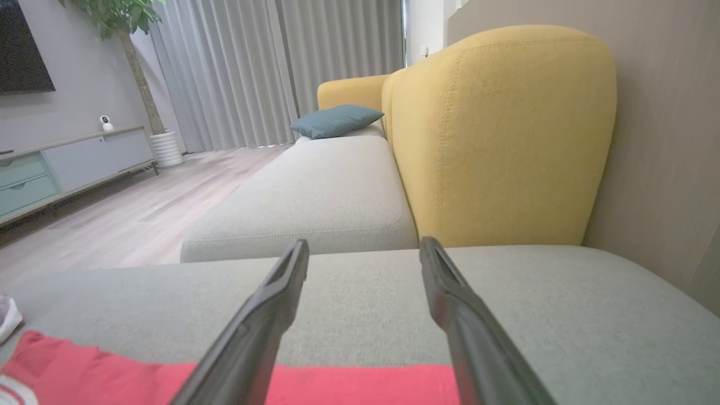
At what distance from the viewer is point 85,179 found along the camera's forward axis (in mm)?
2061

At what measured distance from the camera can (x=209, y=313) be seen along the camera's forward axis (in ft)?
1.081

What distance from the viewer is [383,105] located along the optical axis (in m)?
1.872

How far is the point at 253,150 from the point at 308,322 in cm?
363.2

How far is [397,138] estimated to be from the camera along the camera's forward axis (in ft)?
3.639

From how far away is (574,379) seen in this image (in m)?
0.221

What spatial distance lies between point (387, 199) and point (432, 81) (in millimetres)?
290

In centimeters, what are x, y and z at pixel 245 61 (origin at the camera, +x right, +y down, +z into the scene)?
(-138.6, -198.6, 330.6)

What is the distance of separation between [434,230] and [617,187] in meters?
0.318

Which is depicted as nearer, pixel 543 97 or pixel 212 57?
pixel 543 97

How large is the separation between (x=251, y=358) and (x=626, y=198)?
608mm

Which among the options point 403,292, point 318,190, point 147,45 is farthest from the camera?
point 147,45

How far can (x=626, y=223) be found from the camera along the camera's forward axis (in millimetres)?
449

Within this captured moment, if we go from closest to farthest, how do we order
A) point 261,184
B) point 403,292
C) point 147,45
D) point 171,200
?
point 403,292 < point 261,184 < point 171,200 < point 147,45

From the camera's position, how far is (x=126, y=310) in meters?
0.352

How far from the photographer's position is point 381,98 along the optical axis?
2.578 metres

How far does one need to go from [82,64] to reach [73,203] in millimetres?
1296

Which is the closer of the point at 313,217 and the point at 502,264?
the point at 502,264

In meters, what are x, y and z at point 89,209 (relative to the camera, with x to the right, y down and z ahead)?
(-2.038, -0.117, 2.013)

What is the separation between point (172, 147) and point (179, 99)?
3.061 feet

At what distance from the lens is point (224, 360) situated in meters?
0.060

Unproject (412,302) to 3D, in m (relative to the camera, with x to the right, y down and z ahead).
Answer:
(0.059, 0.088, 0.314)
